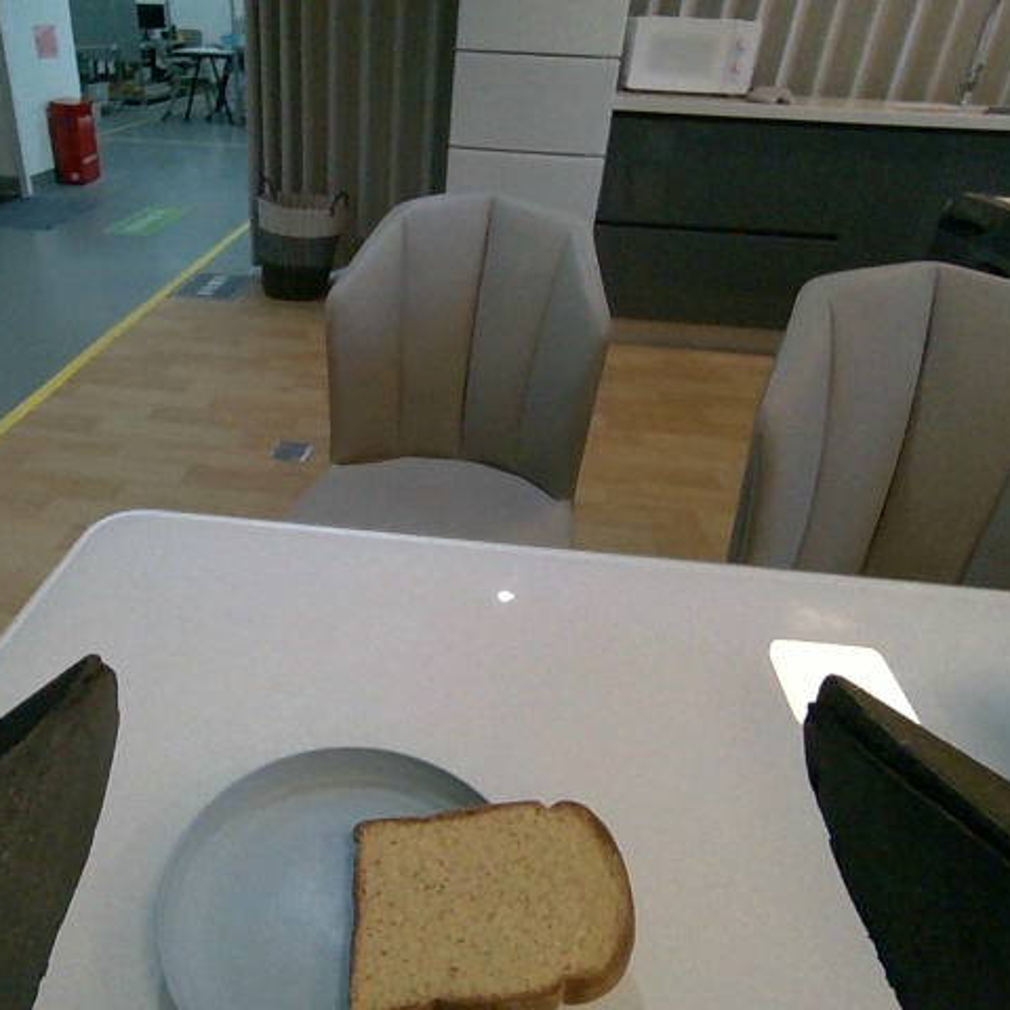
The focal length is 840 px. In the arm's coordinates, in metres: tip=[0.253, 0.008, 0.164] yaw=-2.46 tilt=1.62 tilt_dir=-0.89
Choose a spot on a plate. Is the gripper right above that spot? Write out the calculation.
Plate: at (261, 886)
Where the gripper would land: below the picture
Error right in the picture ≈ -0.063 m
Error up in the picture ≈ 0.232 m
Picture right, in the arm's axes = (cos(yaw), sin(yaw)) = (cos(-2.46), sin(-2.46)) = (-0.777, -0.630)
Picture up, in the arm's axes = (-sin(yaw), cos(yaw)) = (0.630, -0.777)
Move = error right × picture right + error up × picture up = -0.063 × (-0.777, -0.630) + 0.232 × (0.630, -0.777) = (0.195, -0.141) m
Goal = tip + move = (0.253, 0.008) + (0.195, -0.141) = (0.448, -0.133) m
Distance to move = √(0.195² + (-0.141)²) = 0.241 m
Lined up (within 0.02 m)? 0.241 ≥ 0.02, so no
